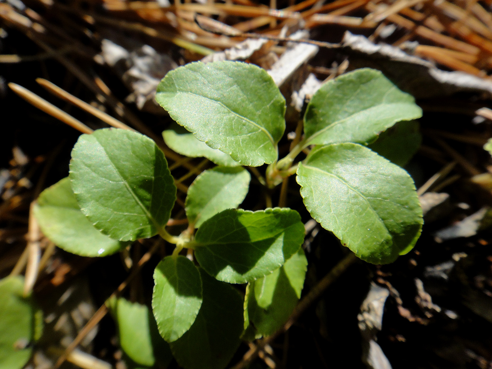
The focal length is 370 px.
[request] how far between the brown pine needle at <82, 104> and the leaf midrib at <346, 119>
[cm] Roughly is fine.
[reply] 6 centimeters
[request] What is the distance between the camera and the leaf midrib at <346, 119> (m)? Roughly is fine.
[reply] 0.08 meters
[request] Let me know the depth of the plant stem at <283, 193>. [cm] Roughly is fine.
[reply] 9 centimeters
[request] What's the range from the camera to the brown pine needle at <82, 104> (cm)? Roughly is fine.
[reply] 9 centimeters
